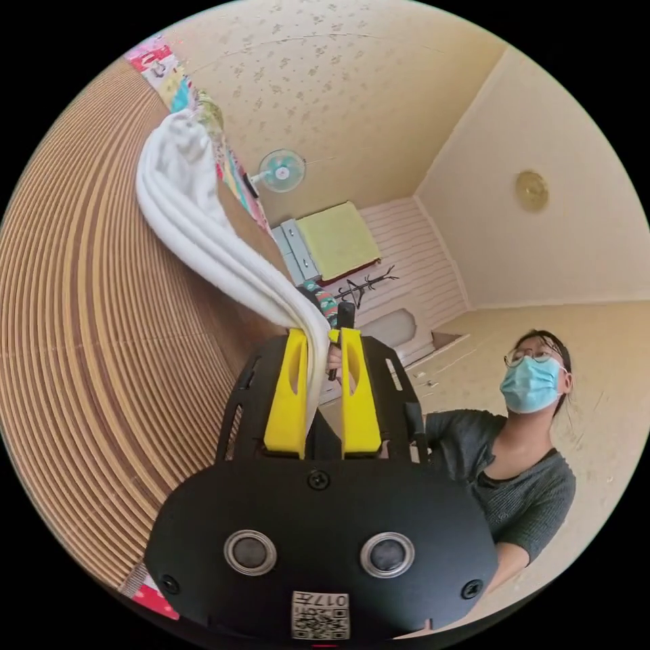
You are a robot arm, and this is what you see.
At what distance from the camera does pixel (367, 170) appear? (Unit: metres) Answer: I'd say 2.028 metres.
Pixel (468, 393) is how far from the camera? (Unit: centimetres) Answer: 120.3 centimetres from the camera.
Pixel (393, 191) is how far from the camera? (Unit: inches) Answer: I'd say 108.4 inches.
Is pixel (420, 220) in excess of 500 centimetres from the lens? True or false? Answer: False.
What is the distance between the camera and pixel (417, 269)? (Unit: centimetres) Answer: I'd say 317.0 centimetres.
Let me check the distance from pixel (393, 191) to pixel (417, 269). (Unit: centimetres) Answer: Approximately 149.5 centimetres.
